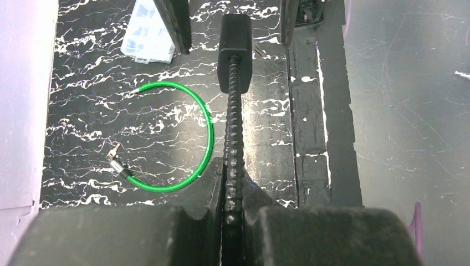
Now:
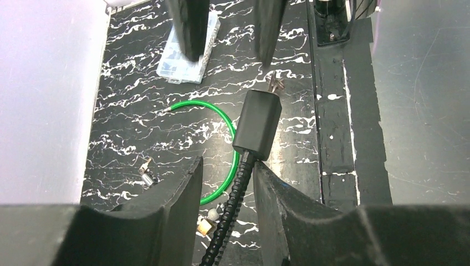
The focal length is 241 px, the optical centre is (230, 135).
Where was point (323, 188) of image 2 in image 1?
[296, 169]
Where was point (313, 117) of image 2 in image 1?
[288, 100]
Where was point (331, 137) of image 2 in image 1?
[305, 120]
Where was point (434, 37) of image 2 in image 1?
[401, 22]
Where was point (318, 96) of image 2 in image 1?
[292, 78]
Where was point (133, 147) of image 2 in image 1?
[99, 132]
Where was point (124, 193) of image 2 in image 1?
[92, 181]
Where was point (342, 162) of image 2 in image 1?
[315, 143]
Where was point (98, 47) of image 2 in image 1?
[49, 18]
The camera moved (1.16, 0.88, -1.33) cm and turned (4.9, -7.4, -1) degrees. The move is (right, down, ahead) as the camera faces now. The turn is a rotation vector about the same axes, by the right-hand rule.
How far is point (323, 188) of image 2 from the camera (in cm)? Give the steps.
Match in image 1: (296, 169)
Lens distortion: small
Corrected for the turn = (296, 169) rotated by (-4.9, 7.4, 1) degrees = (331, 194)
Shift in x = 331 - 323 = 8 px, too small to triangulate
Depth by eye ≈ 48.7 cm
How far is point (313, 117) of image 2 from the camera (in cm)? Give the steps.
Match in image 1: (288, 100)
Lens distortion: small
Corrected for the turn = (288, 100) rotated by (-4.9, 7.4, 1) degrees = (322, 121)
Shift in x = 322 - 313 = 9 px, too small to triangulate
Depth by eye ≈ 52.7 cm
